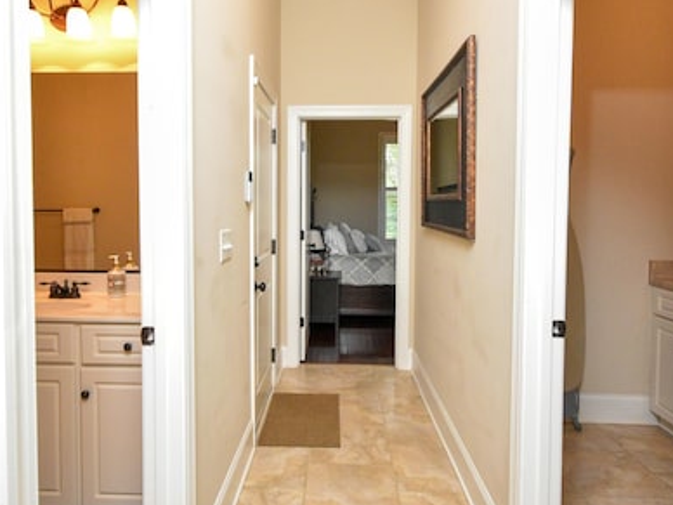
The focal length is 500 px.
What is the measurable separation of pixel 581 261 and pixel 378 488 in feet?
5.84

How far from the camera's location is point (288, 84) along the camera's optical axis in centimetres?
398

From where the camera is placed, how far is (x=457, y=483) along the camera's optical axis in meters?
2.51

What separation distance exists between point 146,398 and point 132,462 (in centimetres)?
75

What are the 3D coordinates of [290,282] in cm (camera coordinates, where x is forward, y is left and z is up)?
(409, 39, -23)

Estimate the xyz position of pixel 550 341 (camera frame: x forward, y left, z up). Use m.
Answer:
(1.61, -0.66, -0.27)

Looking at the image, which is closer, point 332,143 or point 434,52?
point 434,52

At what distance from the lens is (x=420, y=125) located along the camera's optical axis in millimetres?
3681

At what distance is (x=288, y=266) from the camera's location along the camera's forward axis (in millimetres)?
4110

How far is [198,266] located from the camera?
1639mm

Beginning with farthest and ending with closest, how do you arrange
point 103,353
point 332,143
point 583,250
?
1. point 332,143
2. point 583,250
3. point 103,353

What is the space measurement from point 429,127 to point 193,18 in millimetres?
2047

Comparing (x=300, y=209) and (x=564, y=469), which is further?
(x=300, y=209)

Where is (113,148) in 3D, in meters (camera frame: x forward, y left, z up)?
(2.36, 1.10, 0.52)

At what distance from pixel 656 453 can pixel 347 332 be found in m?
2.93

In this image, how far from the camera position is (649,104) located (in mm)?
3027

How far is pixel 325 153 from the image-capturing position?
752 cm

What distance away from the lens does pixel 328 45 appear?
3.94 meters

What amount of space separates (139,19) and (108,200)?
1.21 metres

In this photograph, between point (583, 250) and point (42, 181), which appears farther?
point (583, 250)

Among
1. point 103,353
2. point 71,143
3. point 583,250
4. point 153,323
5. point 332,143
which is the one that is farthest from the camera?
point 332,143

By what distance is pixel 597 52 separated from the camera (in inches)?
119

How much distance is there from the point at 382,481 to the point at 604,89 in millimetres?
2565
